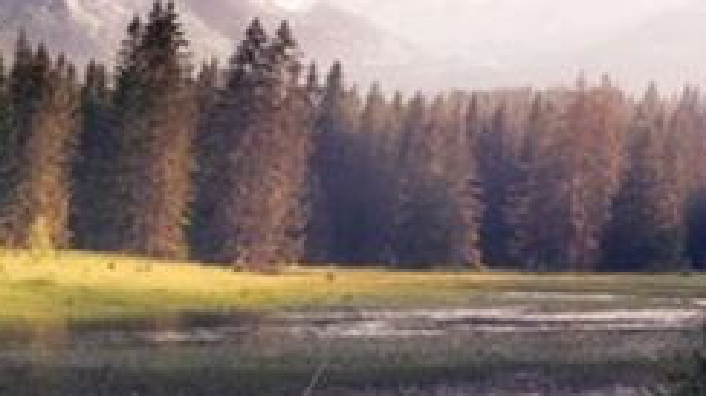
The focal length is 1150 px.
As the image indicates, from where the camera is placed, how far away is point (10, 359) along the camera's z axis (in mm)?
36800

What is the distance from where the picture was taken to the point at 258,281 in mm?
74091

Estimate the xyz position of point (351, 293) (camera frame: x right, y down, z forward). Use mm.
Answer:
(-138, 5654, 69459)

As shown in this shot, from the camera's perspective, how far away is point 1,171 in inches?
2904

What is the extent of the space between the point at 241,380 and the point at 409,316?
2471 cm

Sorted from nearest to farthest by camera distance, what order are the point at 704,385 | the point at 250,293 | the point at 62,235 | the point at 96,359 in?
the point at 704,385
the point at 96,359
the point at 250,293
the point at 62,235

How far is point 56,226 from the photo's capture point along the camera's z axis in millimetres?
78194

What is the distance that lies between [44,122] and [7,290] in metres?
21.9

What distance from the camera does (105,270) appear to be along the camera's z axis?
66364mm

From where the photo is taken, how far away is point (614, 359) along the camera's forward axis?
130 feet

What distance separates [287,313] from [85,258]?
59.9 feet

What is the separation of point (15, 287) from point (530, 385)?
3354 centimetres

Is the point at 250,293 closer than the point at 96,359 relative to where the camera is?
No

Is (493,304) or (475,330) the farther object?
(493,304)

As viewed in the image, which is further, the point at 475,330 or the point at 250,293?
the point at 250,293

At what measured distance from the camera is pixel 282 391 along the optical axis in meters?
31.5

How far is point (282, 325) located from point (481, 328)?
880cm

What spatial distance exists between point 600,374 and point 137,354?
588 inches

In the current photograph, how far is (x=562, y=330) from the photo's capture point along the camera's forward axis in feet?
165

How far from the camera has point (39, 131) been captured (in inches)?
3008

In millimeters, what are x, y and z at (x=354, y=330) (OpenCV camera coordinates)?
(21, 5563, 49063)

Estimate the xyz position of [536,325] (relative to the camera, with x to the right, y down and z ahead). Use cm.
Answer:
(831, 574, 5345)

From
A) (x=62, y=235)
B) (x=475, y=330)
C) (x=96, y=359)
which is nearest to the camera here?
(x=96, y=359)
